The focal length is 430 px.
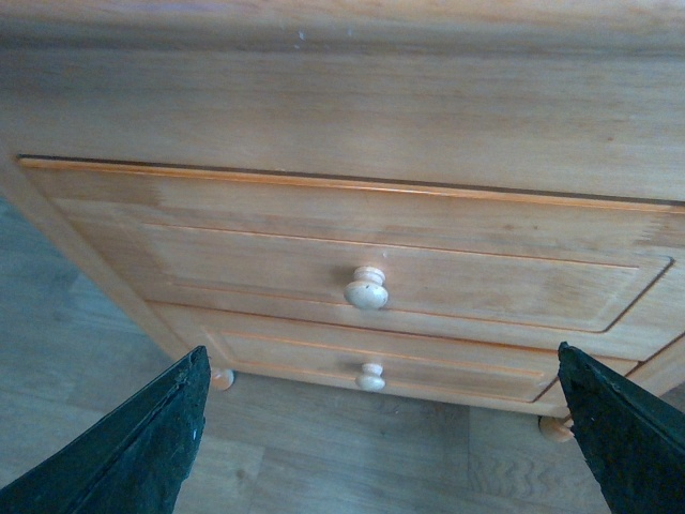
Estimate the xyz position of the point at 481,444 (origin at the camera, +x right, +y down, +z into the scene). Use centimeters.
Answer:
(16.4, 21.7, 50.4)

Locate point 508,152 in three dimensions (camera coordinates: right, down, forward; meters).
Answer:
(0.063, -0.042, 0.162)

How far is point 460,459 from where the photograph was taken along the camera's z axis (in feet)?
1.629

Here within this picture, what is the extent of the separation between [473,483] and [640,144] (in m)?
0.445

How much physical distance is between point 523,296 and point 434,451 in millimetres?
335

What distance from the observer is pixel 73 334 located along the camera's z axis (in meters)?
0.644

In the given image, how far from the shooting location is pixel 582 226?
187 millimetres

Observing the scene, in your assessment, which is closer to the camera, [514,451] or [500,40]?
[500,40]

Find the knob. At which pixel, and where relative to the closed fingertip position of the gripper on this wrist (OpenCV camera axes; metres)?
[365, 288], offset (0.004, -0.008, 0.131)

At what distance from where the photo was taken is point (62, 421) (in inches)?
22.29

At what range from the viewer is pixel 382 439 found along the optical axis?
51.6 cm

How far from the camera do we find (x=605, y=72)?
0.428ft

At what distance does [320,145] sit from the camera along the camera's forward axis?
0.175 m

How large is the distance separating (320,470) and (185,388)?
0.471 metres

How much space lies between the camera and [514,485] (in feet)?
1.564

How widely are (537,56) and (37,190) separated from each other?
259 millimetres

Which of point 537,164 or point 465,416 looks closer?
point 537,164

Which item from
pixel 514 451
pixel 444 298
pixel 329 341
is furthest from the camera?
pixel 514 451
